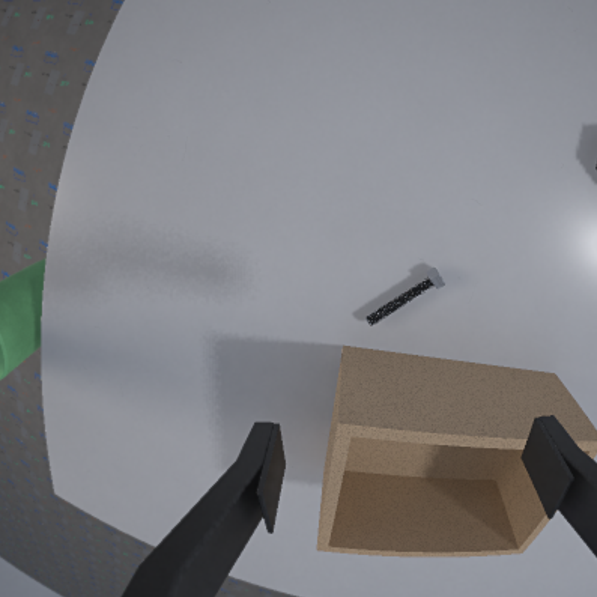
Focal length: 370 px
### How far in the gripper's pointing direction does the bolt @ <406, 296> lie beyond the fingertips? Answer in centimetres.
around 12.3 cm

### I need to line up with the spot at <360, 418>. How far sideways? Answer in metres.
left 0.016 m

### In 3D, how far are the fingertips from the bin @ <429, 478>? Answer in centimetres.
around 21.4 cm

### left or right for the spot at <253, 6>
left

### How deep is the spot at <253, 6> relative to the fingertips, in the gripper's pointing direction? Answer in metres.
around 0.130 m

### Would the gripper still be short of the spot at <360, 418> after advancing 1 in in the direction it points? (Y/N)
Y

